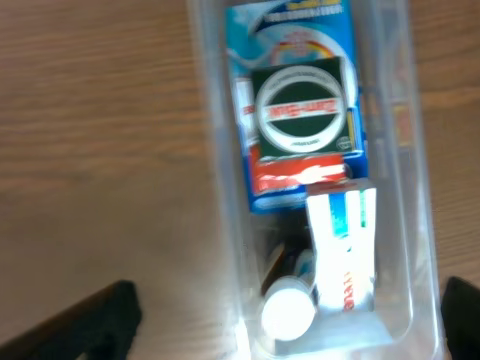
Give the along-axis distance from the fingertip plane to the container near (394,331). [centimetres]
Roughly 11.0 centimetres.

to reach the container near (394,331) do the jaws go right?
Yes

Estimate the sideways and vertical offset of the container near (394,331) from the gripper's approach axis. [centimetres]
Right by 9.0 centimetres, down by 15.2 centimetres.

